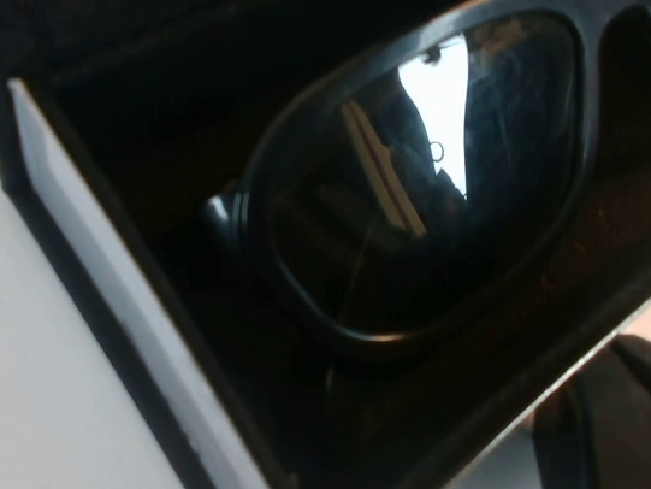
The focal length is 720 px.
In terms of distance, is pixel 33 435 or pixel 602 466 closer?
pixel 602 466

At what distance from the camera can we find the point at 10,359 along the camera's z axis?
0.107m

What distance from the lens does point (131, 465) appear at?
108mm

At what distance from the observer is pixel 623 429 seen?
0.077 meters

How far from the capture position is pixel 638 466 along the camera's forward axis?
6.6 centimetres

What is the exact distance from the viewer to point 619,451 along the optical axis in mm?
70

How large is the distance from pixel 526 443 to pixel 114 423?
0.067m

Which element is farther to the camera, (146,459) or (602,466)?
(146,459)

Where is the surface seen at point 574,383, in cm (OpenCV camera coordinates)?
(3.1, 1.7, 9.1)

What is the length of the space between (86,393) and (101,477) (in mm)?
12

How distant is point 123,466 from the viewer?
10.7 centimetres

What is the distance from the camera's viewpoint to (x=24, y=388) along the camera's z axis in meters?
0.107

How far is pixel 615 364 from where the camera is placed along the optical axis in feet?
0.324

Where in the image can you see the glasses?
(442, 183)

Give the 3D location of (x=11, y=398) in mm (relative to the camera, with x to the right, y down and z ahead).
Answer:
(-46, 22, 106)
